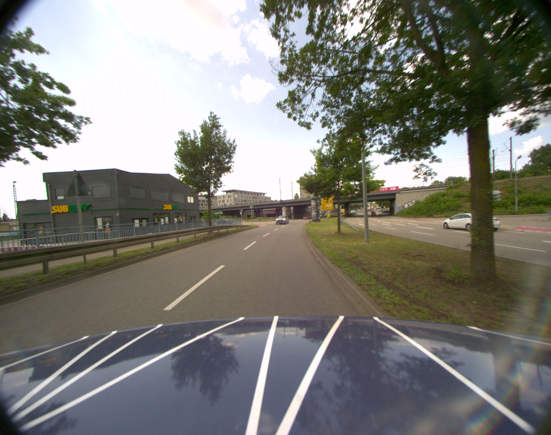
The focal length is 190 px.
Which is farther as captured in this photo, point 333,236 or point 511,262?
point 333,236

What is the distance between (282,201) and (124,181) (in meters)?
53.1

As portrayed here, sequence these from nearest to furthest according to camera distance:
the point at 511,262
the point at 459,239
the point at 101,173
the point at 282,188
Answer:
the point at 511,262 < the point at 459,239 < the point at 101,173 < the point at 282,188

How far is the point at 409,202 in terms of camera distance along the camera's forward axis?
48722mm

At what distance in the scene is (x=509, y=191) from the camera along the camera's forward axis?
35.7 m

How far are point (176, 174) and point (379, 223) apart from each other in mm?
31541

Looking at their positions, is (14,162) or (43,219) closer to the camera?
(14,162)

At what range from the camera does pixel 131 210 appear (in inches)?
816

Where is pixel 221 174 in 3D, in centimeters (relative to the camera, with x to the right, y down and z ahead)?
(-408, -335, 1427)

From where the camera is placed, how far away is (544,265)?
6196 mm

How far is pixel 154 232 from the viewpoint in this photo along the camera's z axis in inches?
521

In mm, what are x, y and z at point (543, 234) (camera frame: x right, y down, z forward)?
(19960, 1080, 14464)

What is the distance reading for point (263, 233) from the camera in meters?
18.2

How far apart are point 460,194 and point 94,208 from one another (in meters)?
58.9

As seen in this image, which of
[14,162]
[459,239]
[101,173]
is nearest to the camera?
[14,162]

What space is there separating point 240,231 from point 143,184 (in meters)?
13.4

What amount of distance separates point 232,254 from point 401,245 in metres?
8.37

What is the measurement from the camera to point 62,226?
19.6 metres

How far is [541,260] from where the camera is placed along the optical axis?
694cm

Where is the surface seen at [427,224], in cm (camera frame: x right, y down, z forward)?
(2053, 66, 2632)

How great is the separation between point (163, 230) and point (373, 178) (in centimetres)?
1583

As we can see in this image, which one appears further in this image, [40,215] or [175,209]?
[175,209]

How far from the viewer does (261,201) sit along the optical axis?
76.2m
